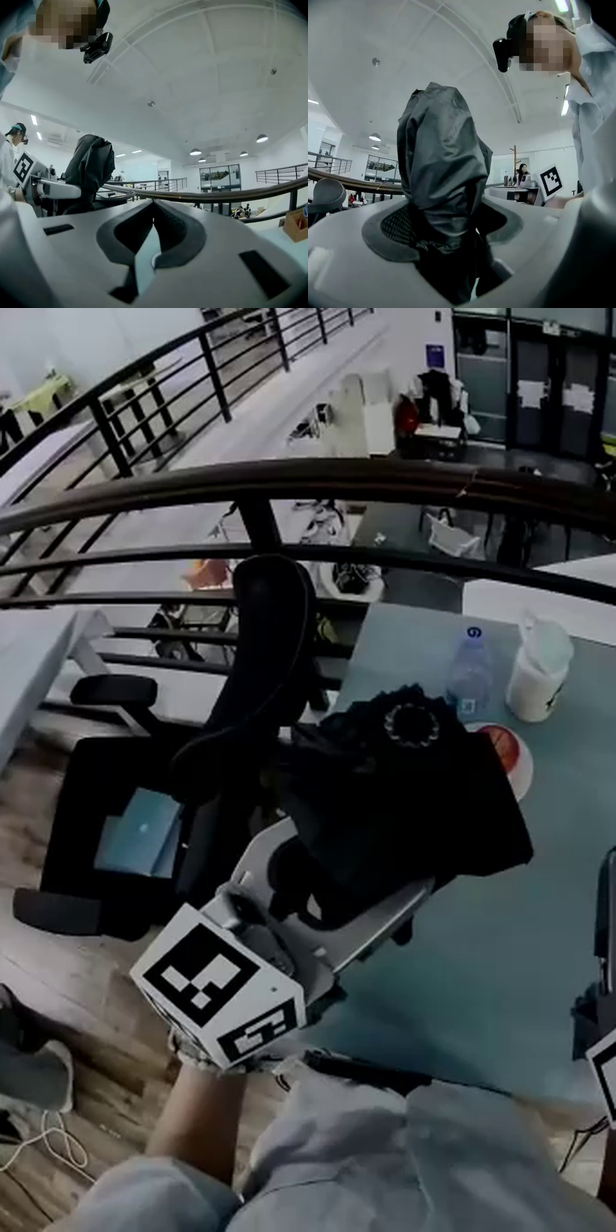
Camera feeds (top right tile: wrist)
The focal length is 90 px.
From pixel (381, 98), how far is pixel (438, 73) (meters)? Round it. 2.4 m
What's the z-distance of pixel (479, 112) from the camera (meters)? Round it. 3.5 m
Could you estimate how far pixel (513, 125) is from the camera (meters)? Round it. 3.8 m
